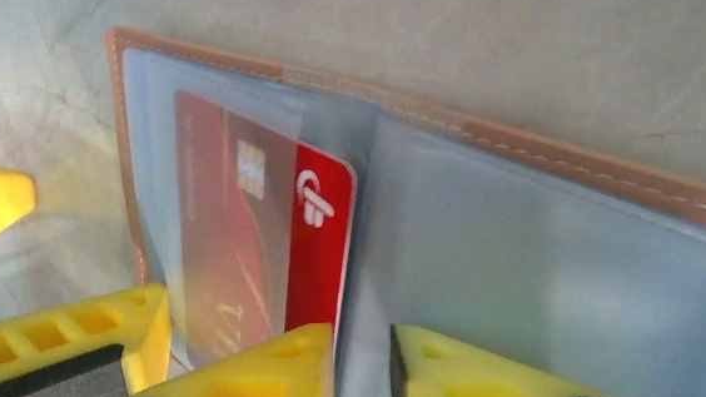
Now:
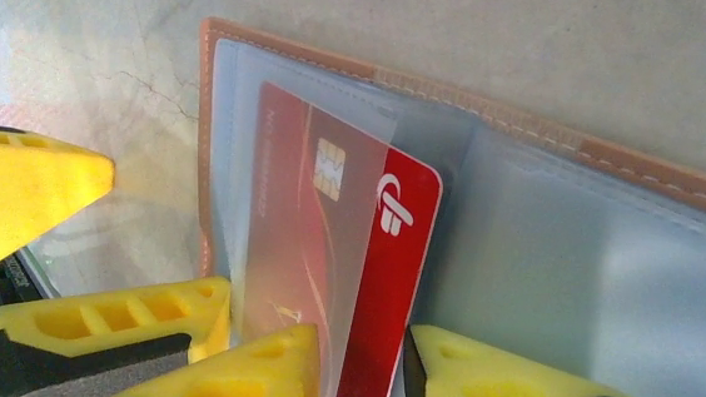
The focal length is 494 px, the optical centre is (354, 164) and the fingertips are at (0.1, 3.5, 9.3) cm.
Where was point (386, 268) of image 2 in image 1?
[313, 259]
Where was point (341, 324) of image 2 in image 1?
[279, 315]
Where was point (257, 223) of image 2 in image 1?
[188, 227]
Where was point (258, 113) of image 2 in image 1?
[175, 119]
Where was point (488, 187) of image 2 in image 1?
[392, 171]
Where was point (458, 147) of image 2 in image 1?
[364, 137]
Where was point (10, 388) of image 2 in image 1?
out of view
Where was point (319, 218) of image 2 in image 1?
[248, 217]
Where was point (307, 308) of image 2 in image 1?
[246, 303]
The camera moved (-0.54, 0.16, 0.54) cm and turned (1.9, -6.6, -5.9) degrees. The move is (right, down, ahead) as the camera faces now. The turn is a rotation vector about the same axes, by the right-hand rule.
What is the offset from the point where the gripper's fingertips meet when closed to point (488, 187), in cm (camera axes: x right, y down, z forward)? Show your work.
Match in image 1: (392, 171)
Lens distortion: small
With the camera's turn undone = (392, 171) rotated by (-1.9, 6.6, 5.9) degrees = (448, 195)
Shift in x = 448 - 488 = -40 px
Pixels from centre = 448 - 354 = 94 px
Depth = (focal length × move right - pixels from centre × move ahead) / shift = (494 × (-0.54) - 94 × 0.54) / (-40) = (-266.76 - 50.76) / (-40) = -317.52 / (-40) = 7.9 cm
Right of the camera = (x - centre x) × depth / focal length = (488 - 354) × 7.9 / 494 = 2.1 cm
Down from the camera = (y - centre y) × depth / focal length = (187 - 164) × 7.9 / 494 = 0.4 cm
Offset = (right, down, depth) - fingertips = (2.1, 0.4, 7.9) - (0.1, 3.5, 9.3) = (2.0, -3.1, -1.4) cm
Would the fingertips close on that exact spot? no
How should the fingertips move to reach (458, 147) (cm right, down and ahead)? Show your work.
Match in image 1: (364, 137)
Lens distortion: small
With the camera's turn undone = (364, 137) rotated by (-1.9, 6.6, 5.9) degrees = (423, 157)
Shift in x = 423 - 458 = -35 px
Pixels from centre = 423 - 354 = 69 px
Depth = (focal length × move right - pixels from centre × move ahead) / shift = (494 × (-0.54) - 69 × 0.54) / (-35) = (-266.76 - 37.26) / (-35) = -304.02 / (-35) = 8.7 cm
Right of the camera = (x - centre x) × depth / focal length = (458 - 354) × 8.7 / 494 = 1.8 cm
Down from the camera = (y - centre y) × depth / focal length = (147 - 164) × 8.7 / 494 = -0.3 cm
Offset = (right, down, depth) - fingertips = (1.8, -0.3, 8.7) - (0.1, 3.5, 9.3) = (1.7, -3.8, -0.6) cm
Would the fingertips close on that exact spot? no
